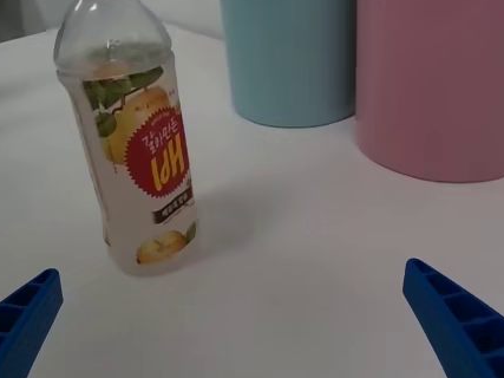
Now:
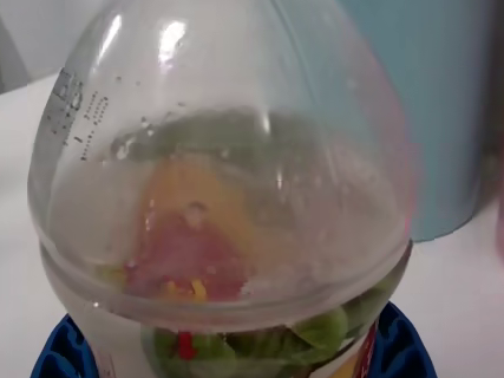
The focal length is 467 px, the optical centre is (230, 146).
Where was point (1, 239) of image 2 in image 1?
[22, 116]
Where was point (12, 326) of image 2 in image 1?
[27, 157]
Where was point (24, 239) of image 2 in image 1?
[38, 117]
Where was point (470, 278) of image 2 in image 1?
[334, 145]
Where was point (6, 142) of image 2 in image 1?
[28, 63]
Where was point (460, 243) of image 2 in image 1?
[337, 129]
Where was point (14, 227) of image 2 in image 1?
[32, 110]
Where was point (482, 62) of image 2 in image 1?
out of view
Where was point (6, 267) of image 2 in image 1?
[25, 130]
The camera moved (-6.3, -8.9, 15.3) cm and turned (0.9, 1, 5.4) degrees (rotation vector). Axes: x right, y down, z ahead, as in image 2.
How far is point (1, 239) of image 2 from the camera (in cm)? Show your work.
Match in image 1: (22, 116)
Lens distortion: small
With the camera's turn undone = (22, 116) rotated by (-0.9, -1, -5.4) degrees = (11, 143)
Parallax in y = 143 − 239 = -96 px
Pixels from centre = 143 − 146 = -3 px
Depth = (focal length × move down − pixels from centre × move ahead) / parallax = (467 × (-8.9) − (-3) × 15.3) / (-96) = (-4156.3 − (-45.9)) / (-96) = -4110.4 / (-96) = 42.8 cm
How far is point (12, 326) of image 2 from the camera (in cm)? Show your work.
Match in image 1: (27, 157)
Lens distortion: small
With the camera's turn undone = (27, 157) rotated by (-0.9, -1, -5.4) degrees = (19, 184)
Parallax in y = 184 − 326 = -142 px
Pixels from centre = 184 − 146 = 38 px
Depth = (focal length × move down − pixels from centre × move ahead) / parallax = (467 × (-8.9) − 38 × 15.3) / (-142) = (-4156.3 − 581.4) / (-142) = -4737.7 / (-142) = 33.4 cm
